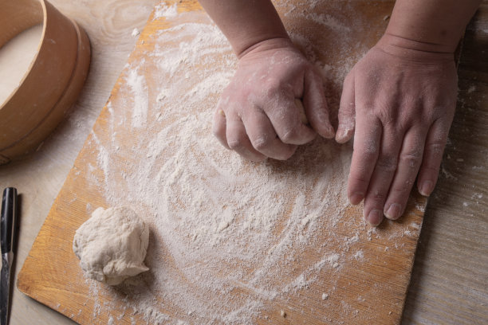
What's the depth of the ball of dough seen at (x=112, y=244) in this frame (inches)? -> ~14.9 inches.
How wide must the gripper open to fit around the ball of dough seen at (x=112, y=244) (inches)? -> ~3.0 inches.
